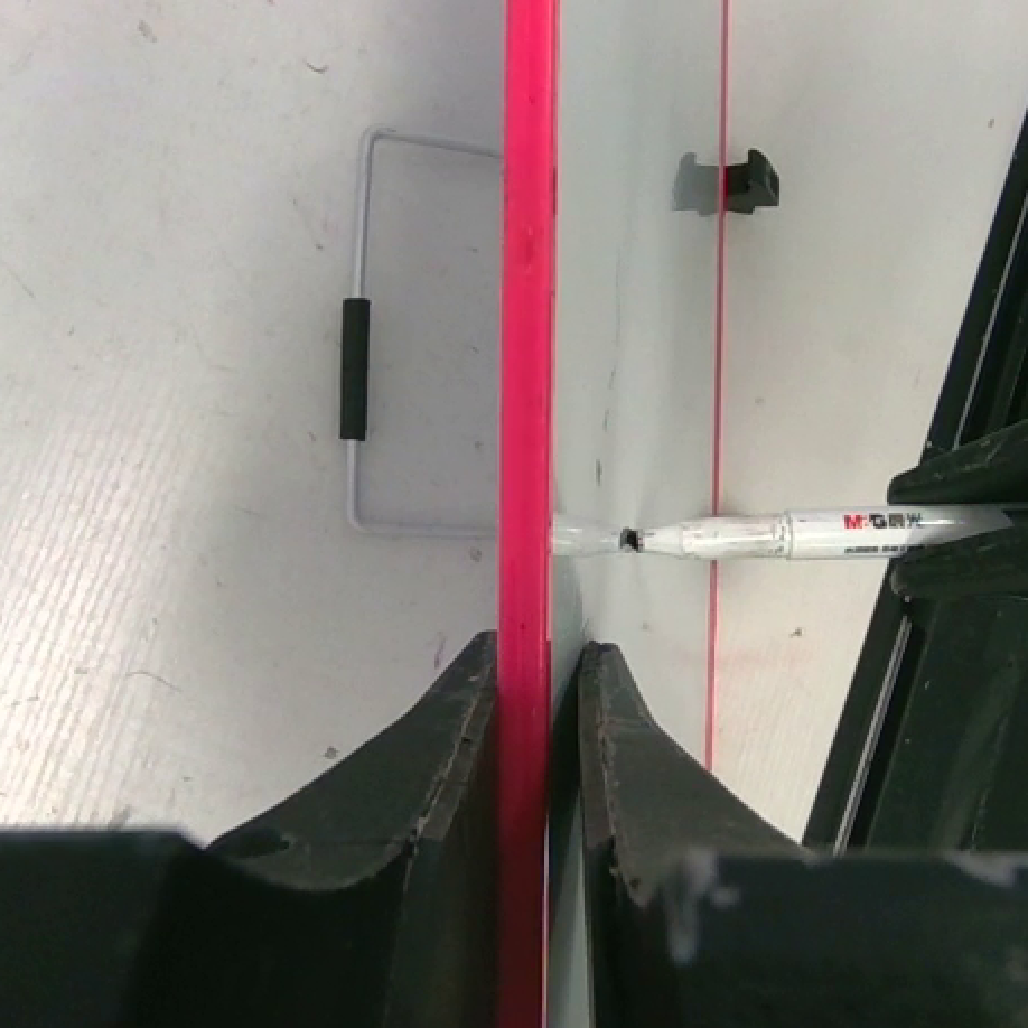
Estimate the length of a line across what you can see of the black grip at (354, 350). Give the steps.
True size ≈ 5.3 cm
Edges: (353, 440), (356, 299)
Size in pixels = √((356 − 353)² + (440 − 299)²) = 141 px
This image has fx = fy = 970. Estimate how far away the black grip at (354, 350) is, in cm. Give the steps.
Depth = focal length × true size ÷ size in pixels = 970 × 5.3 ÷ 141 = 36.5 cm
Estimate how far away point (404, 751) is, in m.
0.10
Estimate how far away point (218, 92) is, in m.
0.34
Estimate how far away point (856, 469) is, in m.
0.46
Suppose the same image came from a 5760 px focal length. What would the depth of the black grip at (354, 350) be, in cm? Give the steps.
Depth = focal length × true size ÷ size in pixels = 5760 × 5.3 ÷ 141 = 216.5 cm
